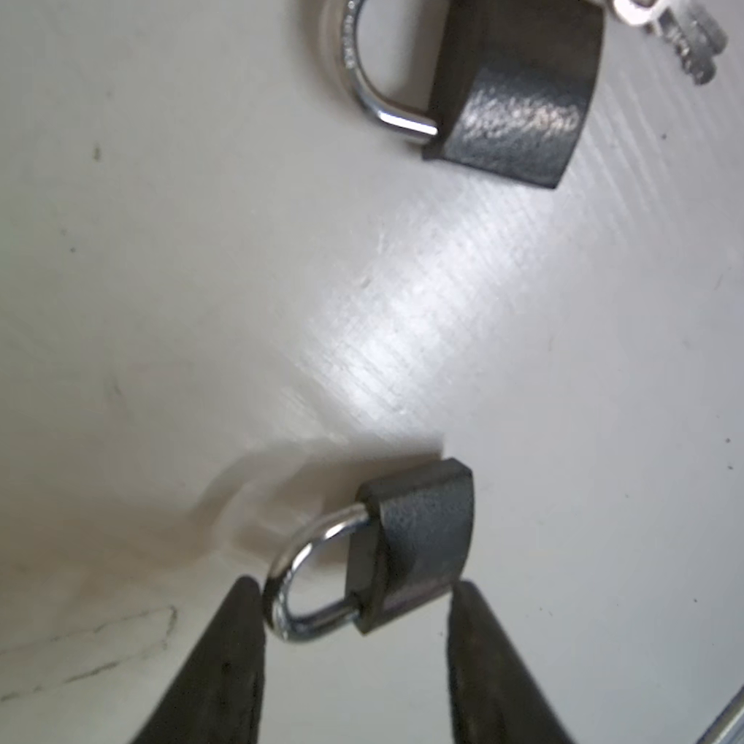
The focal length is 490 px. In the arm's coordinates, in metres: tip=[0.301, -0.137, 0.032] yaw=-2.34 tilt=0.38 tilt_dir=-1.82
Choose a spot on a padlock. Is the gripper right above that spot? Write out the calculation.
Padlock: pixel (523, 33)
Spot straight below the gripper: (322, 536)
Offset right in the image ≈ 0.033 m
Offset up in the image ≈ 0.098 m
Image right, in the arm's axes = (cos(yaw), sin(yaw)) = (cos(-2.34), sin(-2.34)) = (-0.696, -0.718)
Image up, in the arm's axes = (-sin(yaw), cos(yaw)) = (0.718, -0.696)
Move = offset right · image right + offset up · image up = 0.033 · (-0.696, -0.718) + 0.098 · (0.718, -0.696) = (0.047, -0.092) m
Target = tip + move = (0.301, -0.137) + (0.047, -0.092) = (0.348, -0.229) m
Distance to move = √(0.047² + (-0.092)²) = 0.103 m
Lined up (within 0.02 m)? 0.103 ≥ 0.02, so no
